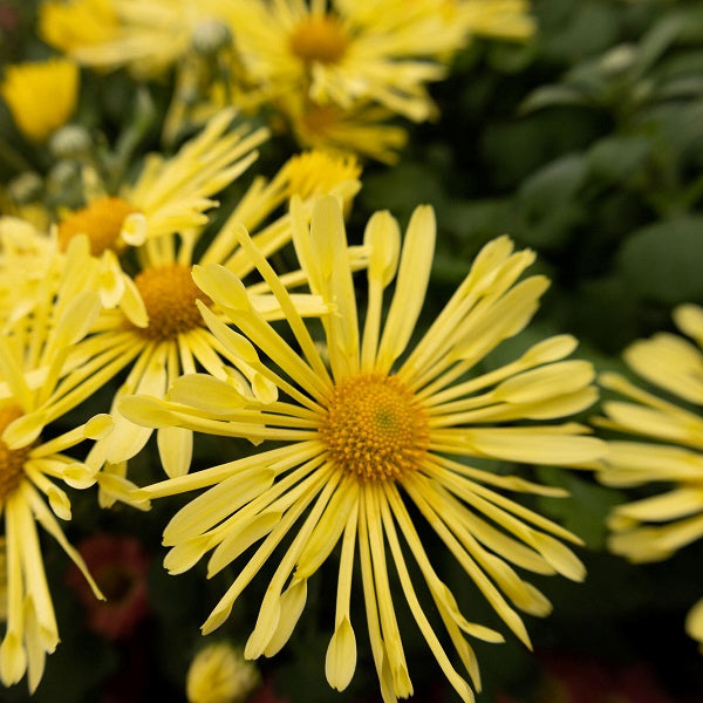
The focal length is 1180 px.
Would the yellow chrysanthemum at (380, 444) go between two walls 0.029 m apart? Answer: No.
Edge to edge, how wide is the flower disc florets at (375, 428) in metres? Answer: About 0.015 m.
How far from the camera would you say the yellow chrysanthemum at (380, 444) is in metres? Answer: About 0.173 m.
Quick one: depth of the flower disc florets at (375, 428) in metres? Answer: About 0.174 m.
